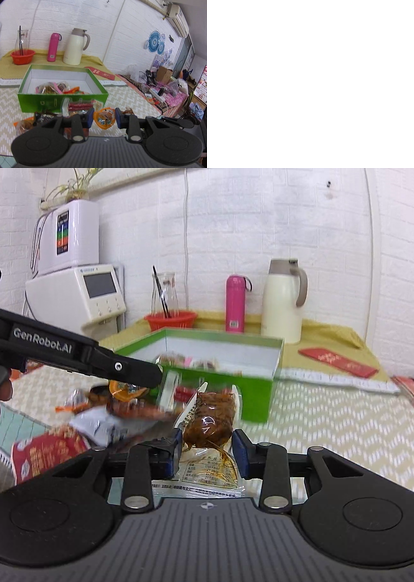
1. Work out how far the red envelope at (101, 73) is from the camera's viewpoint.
67.1 centimetres
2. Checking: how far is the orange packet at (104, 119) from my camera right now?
14.0 centimetres
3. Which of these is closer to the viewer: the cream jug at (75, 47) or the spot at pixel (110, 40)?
the cream jug at (75, 47)
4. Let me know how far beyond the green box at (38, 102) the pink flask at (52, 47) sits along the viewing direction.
35.1 centimetres
